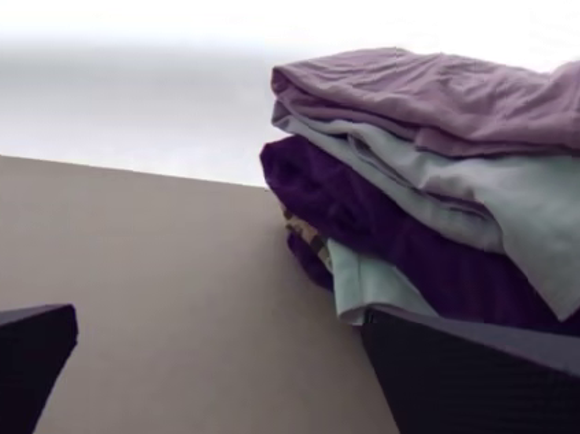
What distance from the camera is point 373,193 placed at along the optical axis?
31.0 cm

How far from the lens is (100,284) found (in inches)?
14.23

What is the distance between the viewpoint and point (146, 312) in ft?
1.119

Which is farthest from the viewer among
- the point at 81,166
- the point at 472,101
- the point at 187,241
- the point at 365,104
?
the point at 81,166

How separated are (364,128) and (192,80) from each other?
0.361 meters

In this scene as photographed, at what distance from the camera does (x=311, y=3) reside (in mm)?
554

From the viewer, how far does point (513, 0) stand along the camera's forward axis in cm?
53.3

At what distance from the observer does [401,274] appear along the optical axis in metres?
0.315

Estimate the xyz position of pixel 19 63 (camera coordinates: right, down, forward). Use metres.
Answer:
(-0.398, -0.231, 0.594)

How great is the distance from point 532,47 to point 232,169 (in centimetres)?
46.4

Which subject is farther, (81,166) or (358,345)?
(81,166)

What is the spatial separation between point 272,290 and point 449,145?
0.620 ft

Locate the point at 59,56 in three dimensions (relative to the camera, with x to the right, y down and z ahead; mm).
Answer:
(-326, -232, 590)

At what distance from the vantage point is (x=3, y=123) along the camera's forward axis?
25.16 inches

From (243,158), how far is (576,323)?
1.687ft

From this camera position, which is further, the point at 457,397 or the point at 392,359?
the point at 392,359

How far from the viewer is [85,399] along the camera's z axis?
257mm

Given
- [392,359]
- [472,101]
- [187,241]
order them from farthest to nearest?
[187,241], [472,101], [392,359]

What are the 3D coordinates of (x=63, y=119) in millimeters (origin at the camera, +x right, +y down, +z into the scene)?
(-335, -145, 635)

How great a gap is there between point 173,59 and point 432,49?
1.138ft

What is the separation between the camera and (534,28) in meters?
0.548

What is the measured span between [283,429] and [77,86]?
22.01 inches
